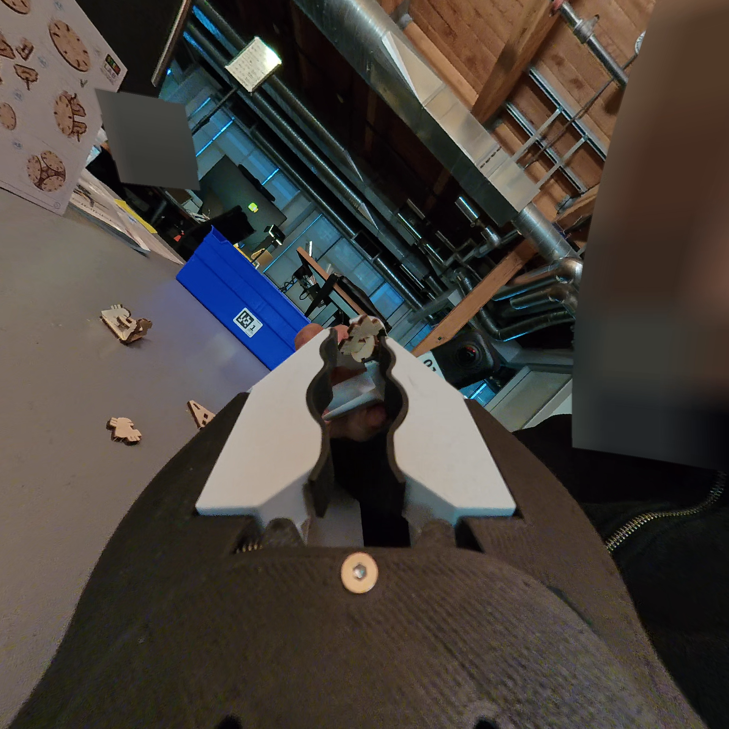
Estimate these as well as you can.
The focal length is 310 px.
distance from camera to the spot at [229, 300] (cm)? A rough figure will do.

around 50 cm

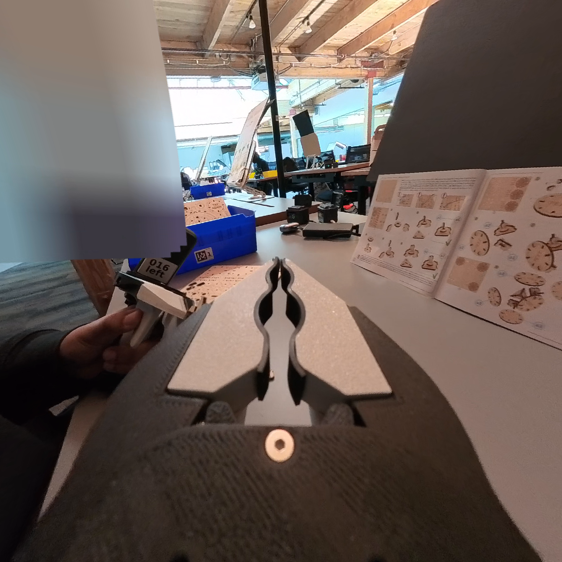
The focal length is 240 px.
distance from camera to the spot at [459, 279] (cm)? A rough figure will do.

around 31 cm

